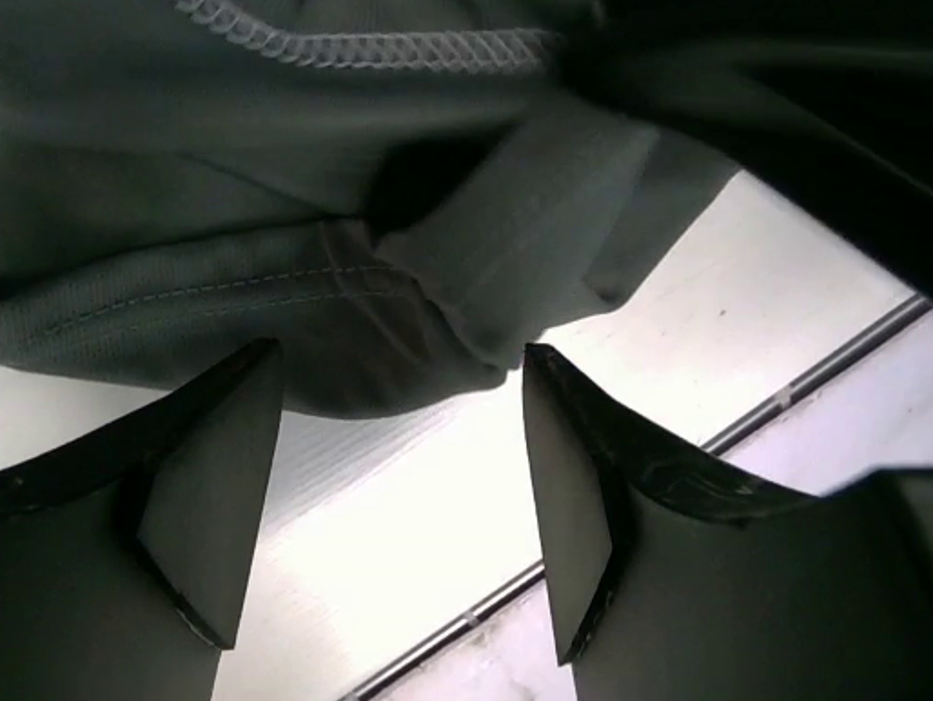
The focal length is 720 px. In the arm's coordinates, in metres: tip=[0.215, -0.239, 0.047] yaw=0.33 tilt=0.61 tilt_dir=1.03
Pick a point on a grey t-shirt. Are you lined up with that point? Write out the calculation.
Grey t-shirt: at (458, 271)
Spot straight below the gripper: (350, 299)
Error right in the picture ≈ 0.016 m
Error up in the picture ≈ 0.015 m
Picture right, in the arm's axes = (cos(yaw), sin(yaw)) = (cos(0.33), sin(0.33)) = (0.946, 0.324)
Picture up, in the arm's axes = (-sin(yaw), cos(yaw)) = (-0.324, 0.946)
Move = error right × picture right + error up × picture up = 0.016 × (0.946, 0.324) + 0.015 × (-0.324, 0.946) = (0.010, 0.019) m
New position = tip + move = (0.215, -0.239) + (0.010, 0.019) = (0.225, -0.220) m
Distance to move = √(0.010² + 0.019²) = 0.021 m
Lined up (within 0.02 m)? 0.021 ≥ 0.02, so no
